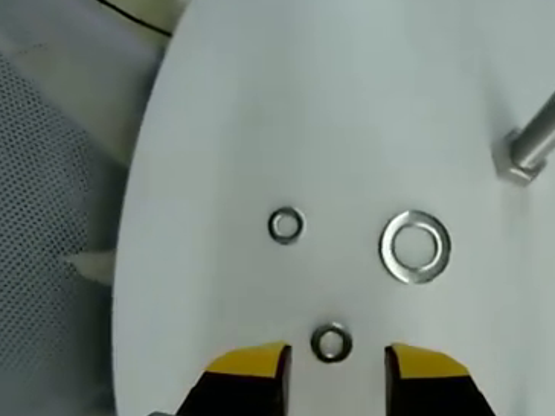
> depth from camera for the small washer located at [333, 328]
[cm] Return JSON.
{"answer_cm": 13.9}
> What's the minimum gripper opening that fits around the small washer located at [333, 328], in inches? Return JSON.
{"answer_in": 0.7}
